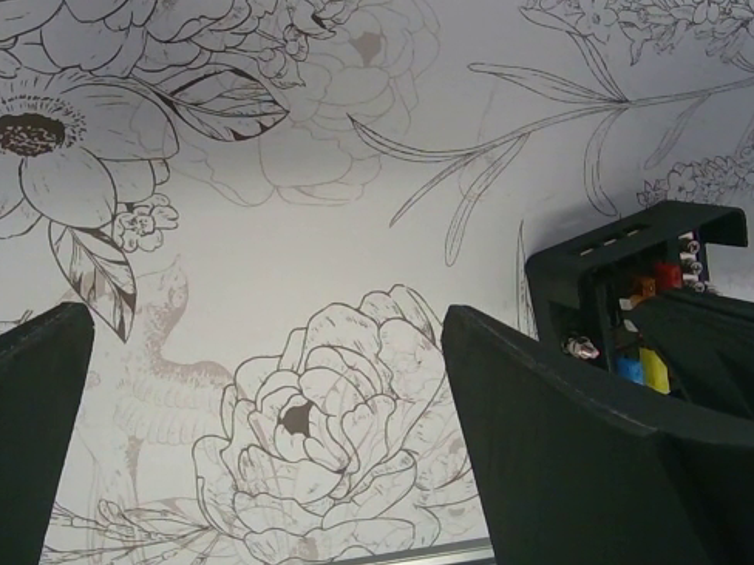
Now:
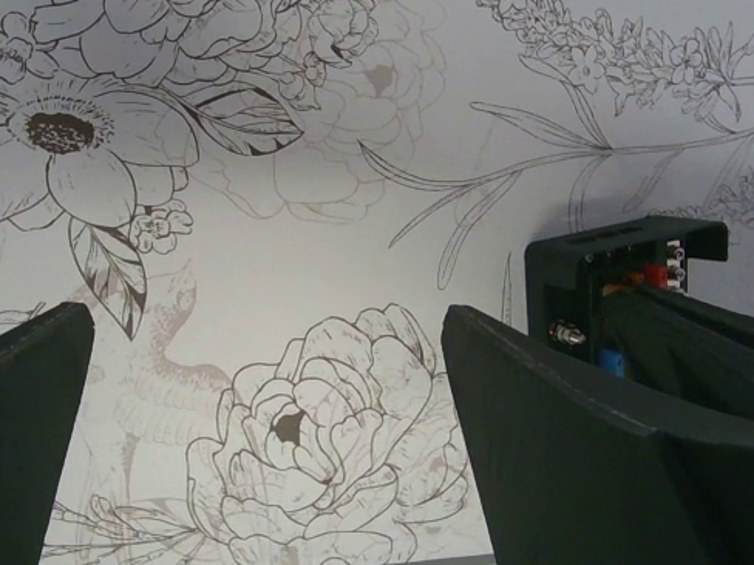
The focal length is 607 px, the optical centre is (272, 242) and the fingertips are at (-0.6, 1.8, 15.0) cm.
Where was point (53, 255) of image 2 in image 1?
[35, 261]
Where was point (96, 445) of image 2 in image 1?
[98, 450]
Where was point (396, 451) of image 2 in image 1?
[412, 436]
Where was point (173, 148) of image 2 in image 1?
[151, 141]
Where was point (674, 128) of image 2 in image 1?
[698, 73]
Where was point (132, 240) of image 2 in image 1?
[115, 239]
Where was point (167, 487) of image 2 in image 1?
[176, 486]
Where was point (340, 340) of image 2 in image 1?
[345, 326]
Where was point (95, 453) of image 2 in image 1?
[98, 458]
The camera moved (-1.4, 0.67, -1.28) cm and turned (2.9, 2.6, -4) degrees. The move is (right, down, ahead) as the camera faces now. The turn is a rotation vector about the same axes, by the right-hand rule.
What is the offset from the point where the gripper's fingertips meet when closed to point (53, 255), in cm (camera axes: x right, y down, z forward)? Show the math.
Match in image 1: (35, 261)
Lens distortion: small
Corrected for the turn = (35, 261) rotated by (-2.9, -2.6, 4) degrees = (0, 275)
Parallax in x = 0 - 53 = -53 px
Pixels from centre = 0 - 272 = -272 px
Depth = (focal length × move right - pixels from centre × move ahead) / parallax = (607 × (-1.4) - (-272) × (-1.28)) / (-53) = (-849.8 - 348.16) / (-53) = -1197.96 / (-53) = 22.6 cm
Right of the camera = (x - centre x) × depth / focal length = (53 - 272) × 22.6 / 607 = -8.2 cm
Down from the camera = (y - centre y) × depth / focal length = (255 - 242) × 22.6 / 607 = 0.5 cm
Offset = (right, down, depth) - fingertips = (-8.2, 0.5, 22.6) - (-0.6, 1.8, 15.0) = (-7.6, -1.3, 7.6) cm
Between the fingers? no
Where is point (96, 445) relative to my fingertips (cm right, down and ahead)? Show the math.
Match in image 1: (98, 450)
Lens distortion: small
Corrected for the turn = (98, 450) rotated by (-2.9, -2.6, 4) degrees = (48, 474)
Parallax in x = 48 - 96 = -48 px
Pixels from centre = 48 - 272 = -224 px
Depth = (focal length × move right - pixels from centre × move ahead) / parallax = (607 × (-1.4) - (-224) × (-1.28)) / (-48) = (-849.8 - 286.72) / (-48) = -1136.52 / (-48) = 23.7 cm
Right of the camera = (x - centre x) × depth / focal length = (96 - 272) × 23.7 / 607 = -6.9 cm
Down from the camera = (y - centre y) × depth / focal length = (445 - 242) × 23.7 / 607 = 7.9 cm
Offset = (right, down, depth) - fingertips = (-6.9, 7.9, 23.7) - (-0.6, 1.8, 15.0) = (-6.3, 6.1, 8.7) cm
Between the fingers? no
